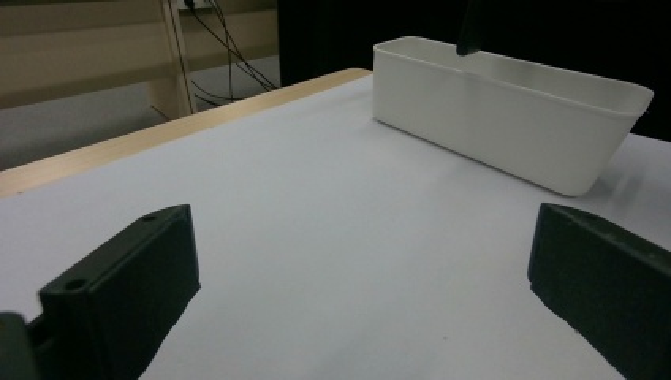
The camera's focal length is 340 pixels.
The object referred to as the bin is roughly 25.5 centimeters long.
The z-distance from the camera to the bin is 33.8 centimeters.
